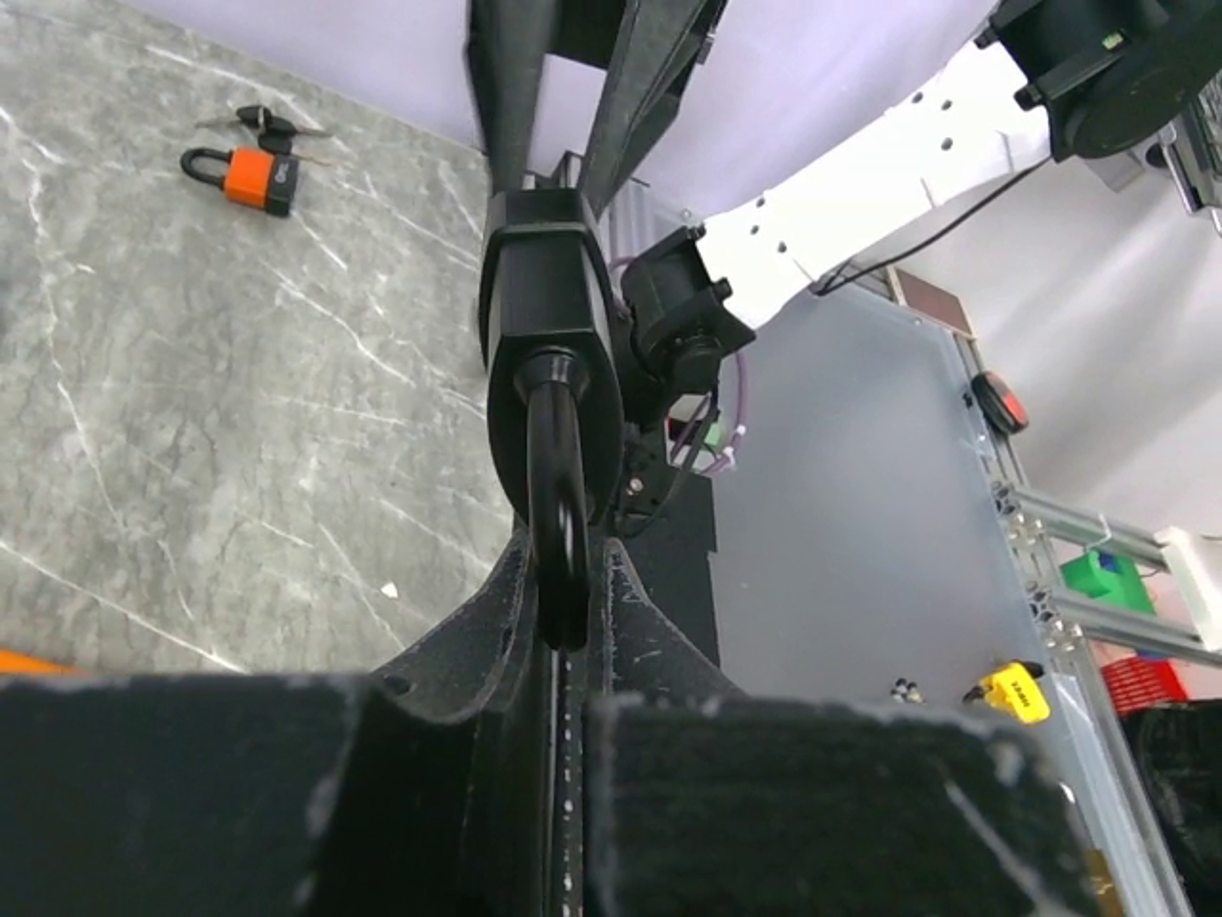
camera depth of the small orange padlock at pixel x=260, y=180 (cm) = 50.7
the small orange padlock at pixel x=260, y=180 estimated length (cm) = 7.5
